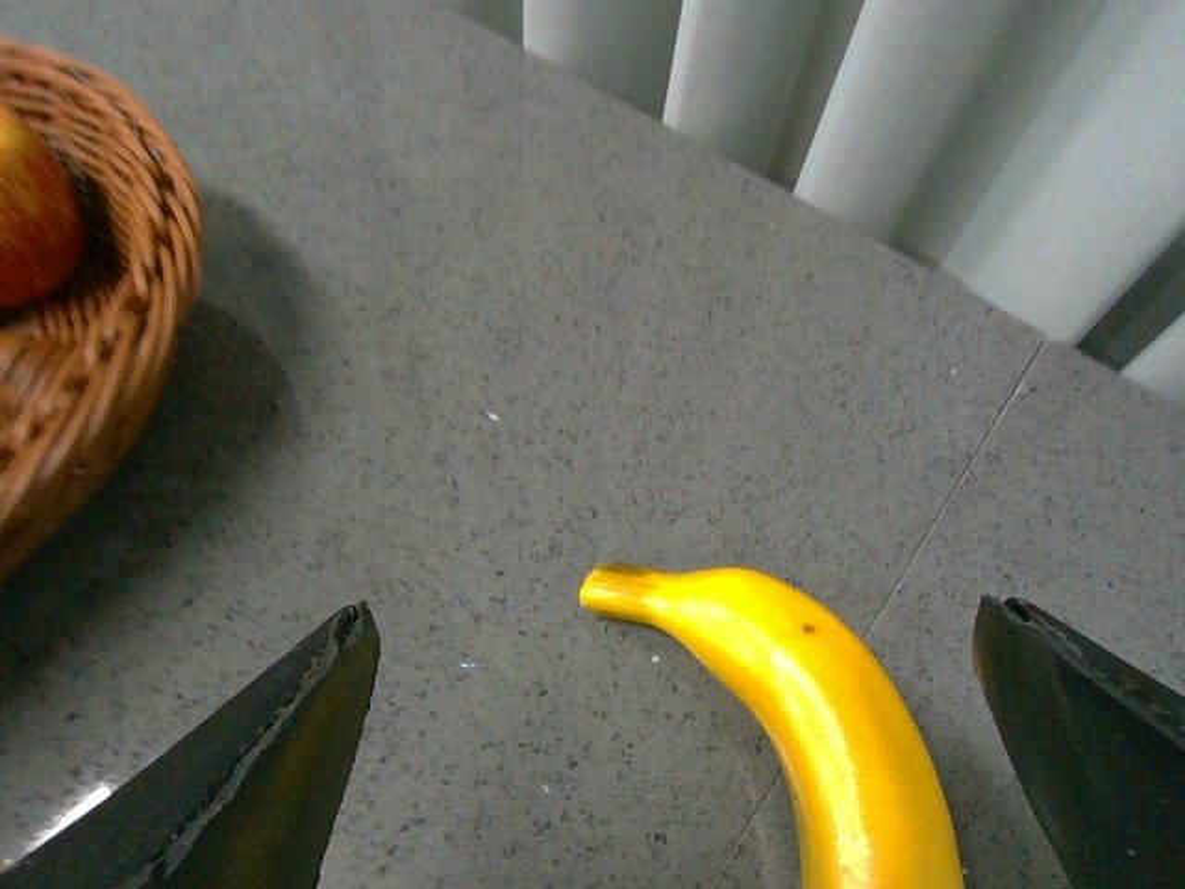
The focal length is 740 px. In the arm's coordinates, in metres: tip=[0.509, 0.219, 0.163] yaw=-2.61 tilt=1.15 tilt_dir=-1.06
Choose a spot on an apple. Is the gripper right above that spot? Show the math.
Apple: pixel (43, 236)
Spot straight below the gripper: (590, 805)
Offset right in the image ~ -0.191 m
Offset up in the image ~ 0.159 m
Image right, in the arm's axes = (cos(yaw), sin(yaw)) = (cos(-2.61), sin(-2.61)) = (-0.862, -0.507)
Image up, in the arm's axes = (-sin(yaw), cos(yaw)) = (0.507, -0.862)
Move = offset right * image right + offset up * image up = -0.191 * (-0.862, -0.507) + 0.159 * (0.507, -0.862) = (0.245, -0.040) m
Target = tip + move = (0.509, 0.219) + (0.245, -0.040) = (0.754, 0.179) m
Distance to move = sqrt(0.245**2 + (-0.040)**2) = 0.248 m
Lined up (within 0.02 m)? 0.248 >= 0.02, so no
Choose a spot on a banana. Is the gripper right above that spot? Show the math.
Banana: pixel (871, 804)
Spot straight below the gripper: (590, 805)
Offset right in the image ~ 0.068 m
Offset up in the image ~ -0.005 m
Image right, in the arm's axes = (cos(yaw), sin(yaw)) = (cos(-2.61), sin(-2.61)) = (-0.862, -0.507)
Image up, in the arm's axes = (-sin(yaw), cos(yaw)) = (0.507, -0.862)
Move = offset right * image right + offset up * image up = 0.068 * (-0.862, -0.507) + (-0.005) * (0.507, -0.862) = (-0.061, -0.030) m
Target = tip + move = (0.509, 0.219) + (-0.061, -0.030) = (0.448, 0.189) m
Distance to move = sqrt((-0.061)**2 + (-0.030)**2) = 0.068 m
Lined up (within 0.02 m)? 0.068 >= 0.02, so no
